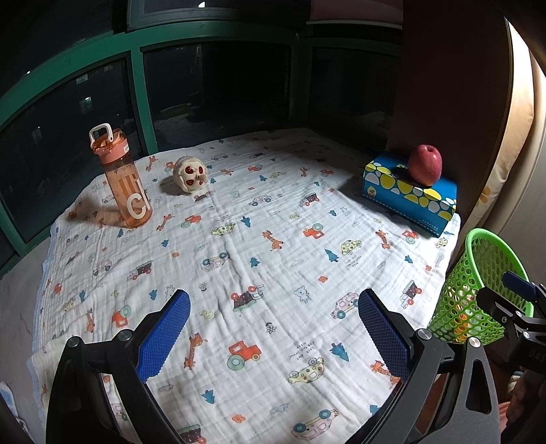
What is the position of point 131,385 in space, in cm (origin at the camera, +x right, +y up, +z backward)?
(-4.3, -4.7, -4.0)

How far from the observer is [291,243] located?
0.361m

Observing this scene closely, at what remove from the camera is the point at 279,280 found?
0.306 m

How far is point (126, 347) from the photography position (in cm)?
5.6

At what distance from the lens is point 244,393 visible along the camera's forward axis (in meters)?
0.188

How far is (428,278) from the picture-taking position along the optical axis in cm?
28.2

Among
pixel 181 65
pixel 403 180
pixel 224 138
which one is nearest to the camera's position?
pixel 403 180

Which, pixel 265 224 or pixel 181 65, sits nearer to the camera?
pixel 265 224

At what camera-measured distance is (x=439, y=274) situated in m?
0.281

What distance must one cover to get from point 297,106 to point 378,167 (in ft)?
1.841

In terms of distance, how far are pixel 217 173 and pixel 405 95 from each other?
1.822 ft

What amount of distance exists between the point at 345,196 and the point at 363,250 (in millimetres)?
165

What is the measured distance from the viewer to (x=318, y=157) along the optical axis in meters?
0.617

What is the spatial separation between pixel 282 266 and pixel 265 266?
0.027 m

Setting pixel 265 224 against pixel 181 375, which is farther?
pixel 265 224

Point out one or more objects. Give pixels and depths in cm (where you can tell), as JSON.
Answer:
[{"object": "small round plush toy", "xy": [189, 174], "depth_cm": 43.8}, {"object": "orange water bottle", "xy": [121, 177]}, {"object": "patterned cloth", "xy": [239, 239], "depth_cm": 37.0}]

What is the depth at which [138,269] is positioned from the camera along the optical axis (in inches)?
12.38

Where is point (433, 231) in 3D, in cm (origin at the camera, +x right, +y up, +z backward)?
(34.8, 0.1, -35.8)
